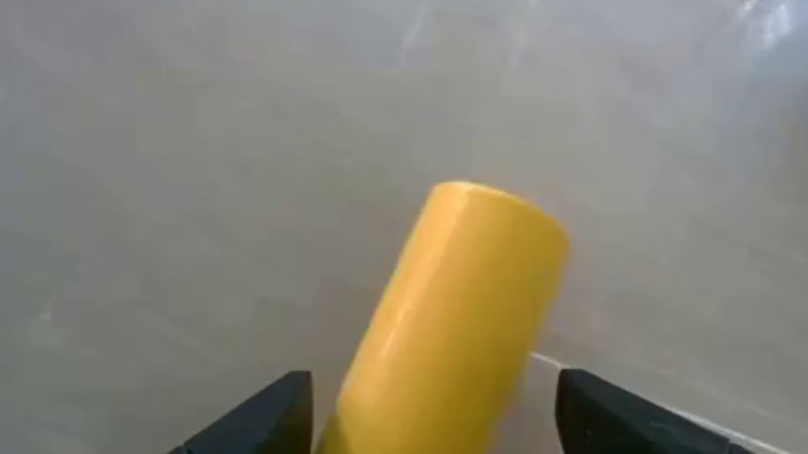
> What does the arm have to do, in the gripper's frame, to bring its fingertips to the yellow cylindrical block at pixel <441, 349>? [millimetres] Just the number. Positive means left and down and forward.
3, -14, -7
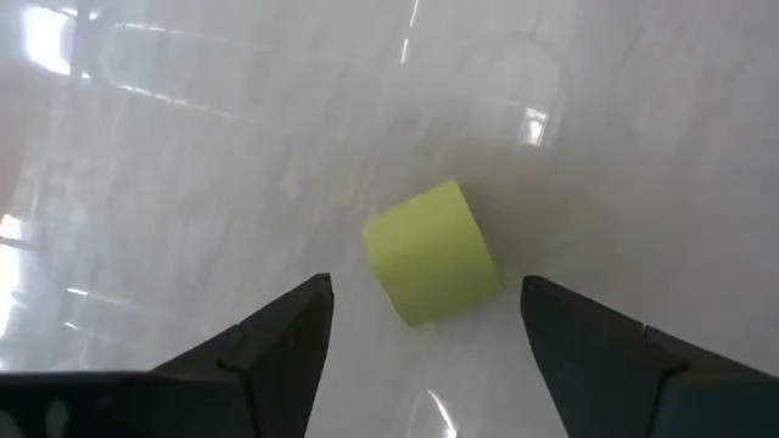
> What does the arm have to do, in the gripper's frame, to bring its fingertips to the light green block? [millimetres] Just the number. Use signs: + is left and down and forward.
-1, -9, 6
